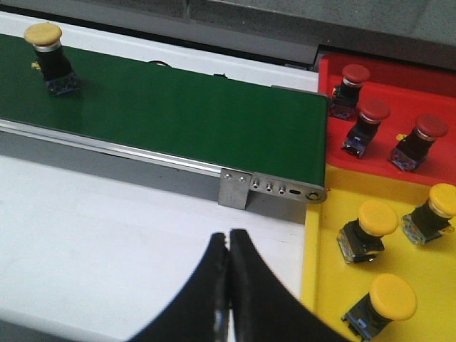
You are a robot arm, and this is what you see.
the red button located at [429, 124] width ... 3.7 cm
